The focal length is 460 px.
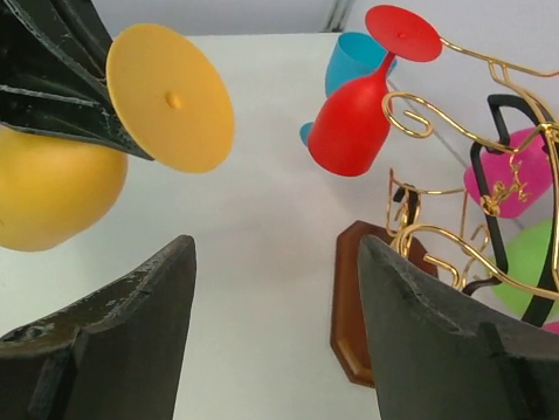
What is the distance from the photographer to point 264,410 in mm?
435

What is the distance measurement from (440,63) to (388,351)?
800 millimetres

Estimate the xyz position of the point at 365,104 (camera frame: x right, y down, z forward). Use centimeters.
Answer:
(8.5, -10.5, 45.0)

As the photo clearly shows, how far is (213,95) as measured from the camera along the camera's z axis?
0.234 m

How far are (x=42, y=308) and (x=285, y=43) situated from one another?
2.095 feet

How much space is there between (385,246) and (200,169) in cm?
11.0

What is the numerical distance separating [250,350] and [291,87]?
47.2cm

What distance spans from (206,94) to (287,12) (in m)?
0.775

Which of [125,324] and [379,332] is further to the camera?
[379,332]

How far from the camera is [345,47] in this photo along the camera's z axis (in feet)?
1.970

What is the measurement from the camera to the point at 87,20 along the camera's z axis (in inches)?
8.24

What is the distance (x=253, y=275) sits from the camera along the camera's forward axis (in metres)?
0.522

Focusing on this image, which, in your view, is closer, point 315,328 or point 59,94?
point 59,94

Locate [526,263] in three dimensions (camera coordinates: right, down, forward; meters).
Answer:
(0.231, 0.050, 0.424)

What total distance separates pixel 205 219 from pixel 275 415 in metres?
0.232

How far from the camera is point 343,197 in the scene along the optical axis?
25.32 inches

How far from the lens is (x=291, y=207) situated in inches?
23.79

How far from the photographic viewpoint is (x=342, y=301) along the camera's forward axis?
1.711ft

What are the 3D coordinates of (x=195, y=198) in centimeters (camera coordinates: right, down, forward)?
(-10.4, -1.5, 56.8)

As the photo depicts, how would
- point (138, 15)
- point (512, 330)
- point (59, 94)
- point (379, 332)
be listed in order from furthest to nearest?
1. point (138, 15)
2. point (59, 94)
3. point (379, 332)
4. point (512, 330)

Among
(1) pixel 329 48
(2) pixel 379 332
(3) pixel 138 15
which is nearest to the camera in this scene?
(2) pixel 379 332

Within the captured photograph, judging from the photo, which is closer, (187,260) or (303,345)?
(187,260)

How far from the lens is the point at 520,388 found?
52 millimetres
